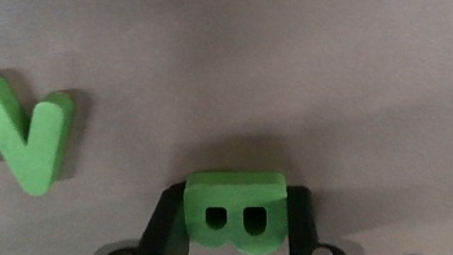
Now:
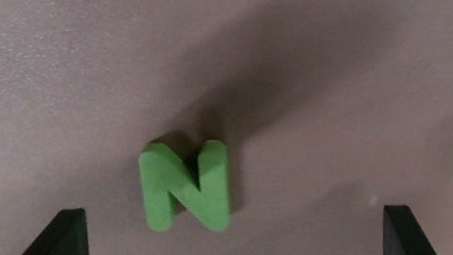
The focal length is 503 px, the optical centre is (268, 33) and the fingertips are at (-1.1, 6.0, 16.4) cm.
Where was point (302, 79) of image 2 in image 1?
[188, 52]
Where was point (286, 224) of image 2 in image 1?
[114, 209]
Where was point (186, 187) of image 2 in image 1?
[10, 135]
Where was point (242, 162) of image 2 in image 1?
[88, 128]
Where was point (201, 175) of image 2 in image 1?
[32, 127]
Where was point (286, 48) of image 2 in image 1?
[177, 19]
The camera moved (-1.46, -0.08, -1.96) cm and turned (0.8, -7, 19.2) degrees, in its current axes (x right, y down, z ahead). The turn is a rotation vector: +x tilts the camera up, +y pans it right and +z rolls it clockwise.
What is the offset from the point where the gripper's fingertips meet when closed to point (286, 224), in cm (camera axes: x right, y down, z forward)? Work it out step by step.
Match in image 1: (114, 209)
Lens distortion: small
Corrected for the turn = (114, 209) rotated by (-0.8, 7, -19.2) degrees = (243, 243)
Parallax in x = 243 - 286 = -43 px
Pixels from centre = 243 - 268 = -25 px
Depth = (focal length · move right - pixels from centre · move ahead) / parallax = (503 · (-1.46) - (-25) · (-1.96)) / (-43) = (-734.38 - 49) / (-43) = -783.38 / (-43) = 18.2 cm
Right of the camera = (x - centre x) · depth / focal length = (286 - 268) · 18.2 / 503 = 0.7 cm
Down from the camera = (y - centre y) · depth / focal length = (224 - 33) · 18.2 / 503 = 6.9 cm
Offset = (right, down, depth) - fingertips = (0.7, 6.9, 18.2) - (-1.1, 6.0, 16.4) = (1.8, 0.9, 1.8) cm
Would the fingertips close on that exact spot? no
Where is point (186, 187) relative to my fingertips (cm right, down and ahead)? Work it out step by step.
Match in image 1: (10, 135)
Lens distortion: small
Corrected for the turn = (10, 135) rotated by (-0.8, 7, -19.2) degrees = (127, 203)
Parallax in x = 127 - 186 = -59 px
Pixels from centre = 127 - 268 = -141 px
Depth = (focal length · move right - pixels from centre · move ahead) / parallax = (503 · (-1.46) - (-141) · (-1.96)) / (-59) = (-734.38 - 276.36) / (-59) = -1010.74 / (-59) = 17.1 cm
Right of the camera = (x - centre x) · depth / focal length = (186 - 268) · 17.1 / 503 = -2.8 cm
Down from the camera = (y - centre y) · depth / focal length = (187 - 33) · 17.1 / 503 = 5.2 cm
Offset = (right, down, depth) - fingertips = (-2.8, 5.2, 17.1) - (-1.1, 6.0, 16.4) = (-1.7, -0.8, 0.7) cm
Would the fingertips close on that exact spot? maybe
